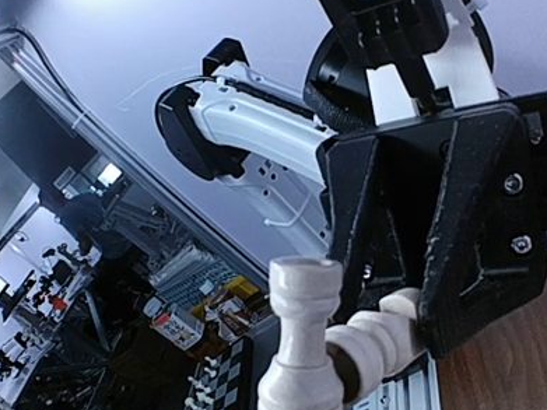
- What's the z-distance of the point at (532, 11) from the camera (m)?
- 0.577 meters
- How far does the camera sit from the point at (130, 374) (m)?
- 2.948 meters
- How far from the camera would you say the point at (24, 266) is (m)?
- 3.468 meters
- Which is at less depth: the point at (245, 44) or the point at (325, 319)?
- The point at (325, 319)
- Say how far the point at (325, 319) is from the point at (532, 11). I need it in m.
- 0.684 meters
